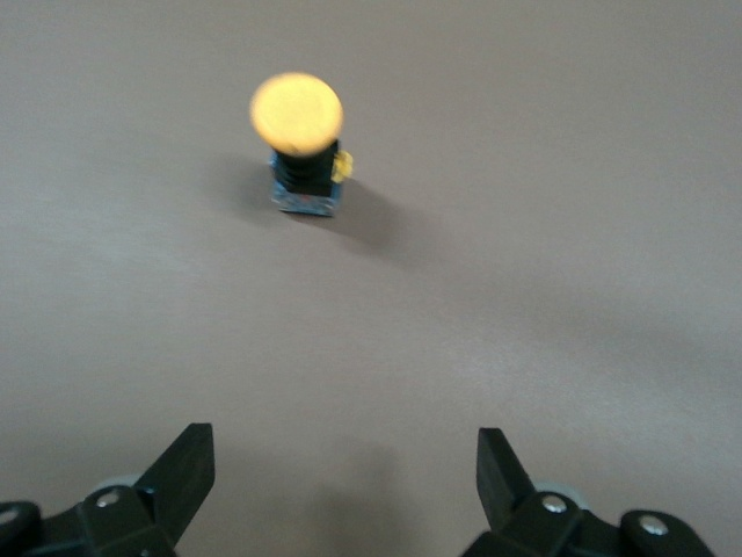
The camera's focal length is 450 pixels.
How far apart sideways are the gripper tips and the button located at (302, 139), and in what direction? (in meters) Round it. Estimate: 0.02 meters left.
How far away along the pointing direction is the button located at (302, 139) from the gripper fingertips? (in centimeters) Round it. 3 centimeters or so.
